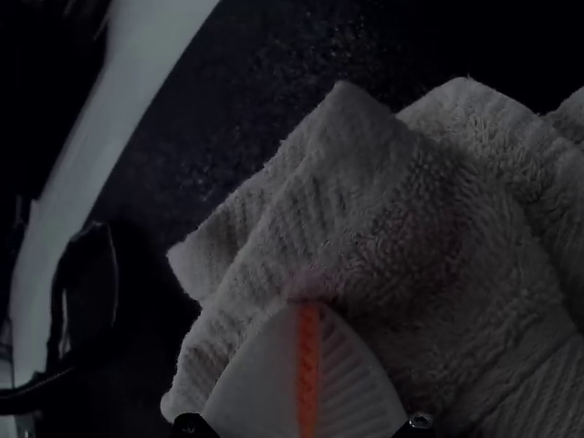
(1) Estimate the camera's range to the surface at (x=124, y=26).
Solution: 542 mm
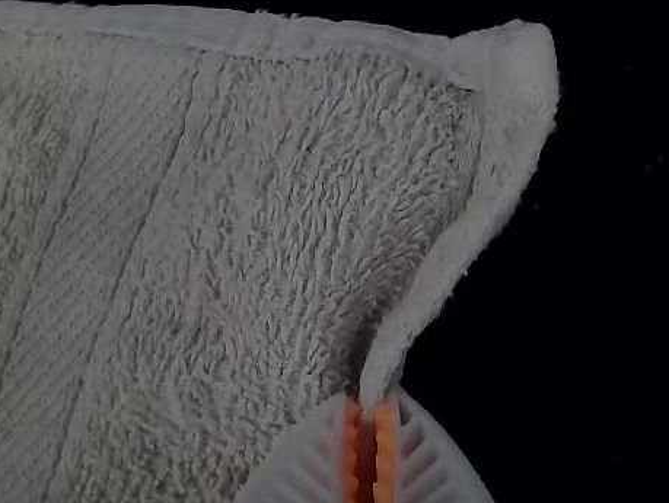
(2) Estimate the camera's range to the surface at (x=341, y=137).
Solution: 129 mm
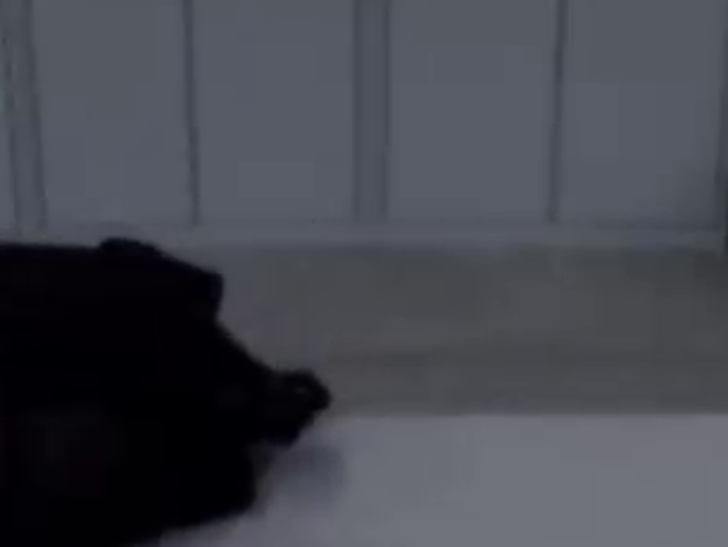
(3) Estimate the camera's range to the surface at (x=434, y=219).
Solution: 3538 mm
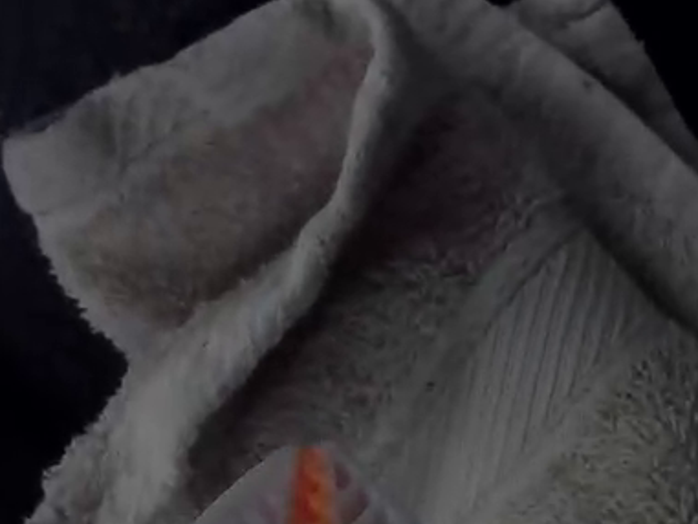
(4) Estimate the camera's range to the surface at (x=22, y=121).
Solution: 293 mm
